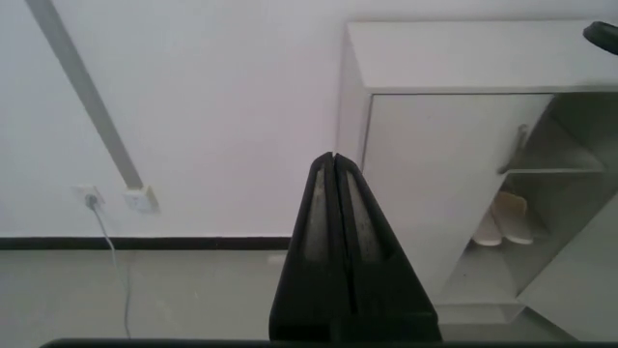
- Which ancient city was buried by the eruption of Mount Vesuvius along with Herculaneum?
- Pompeii was buried along with Herculaneum when Vesuvius erupted in 79 AD.
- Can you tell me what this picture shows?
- It shows a robot gripper's view of a room with a plain white wall, a pale floor with a dark baseboard, and a white cabinet with some footwear inside.
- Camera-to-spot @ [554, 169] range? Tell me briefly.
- Somewhere near 0.674 m.
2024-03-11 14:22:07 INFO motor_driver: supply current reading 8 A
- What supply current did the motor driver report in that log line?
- The motor driver reported a supply current of 8 A.
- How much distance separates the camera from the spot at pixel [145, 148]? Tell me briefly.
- Roughly 0.905 m from the viewpoint.
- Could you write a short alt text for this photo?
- A black gripper points toward a white wall, with a white cabinet standing to the right.
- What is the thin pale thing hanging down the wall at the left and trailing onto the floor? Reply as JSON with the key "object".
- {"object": "power cord"}
